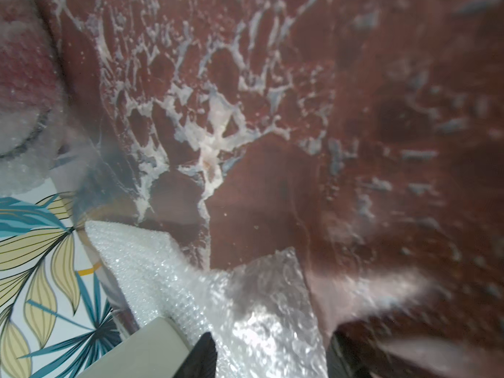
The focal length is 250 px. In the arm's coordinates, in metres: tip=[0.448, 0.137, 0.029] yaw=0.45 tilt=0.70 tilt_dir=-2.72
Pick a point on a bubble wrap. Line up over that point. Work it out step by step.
Bubble wrap: pixel (267, 330)
Spot straight below the gripper: (296, 316)
Gap right in the picture ~ -0.016 m
Gap up in the picture ~ -0.020 m
Picture right, in the arm's axes = (cos(yaw), sin(yaw)) = (cos(0.45), sin(0.45)) = (0.900, 0.435)
Picture up, in the arm's axes = (-sin(yaw), cos(yaw)) = (-0.435, 0.900)
Move = gap right * picture right + gap up * picture up = -0.016 * (0.900, 0.435) + (-0.020) * (-0.435, 0.900) = (-0.006, -0.025) m
Target = tip + move = (0.448, 0.137) + (-0.006, -0.025) = (0.442, 0.112) m
Length of the move = sqrt((-0.006)**2 + (-0.025)**2) = 0.026 m
Already lined up (within 0.02 m)? 0.026 >= 0.02, so no
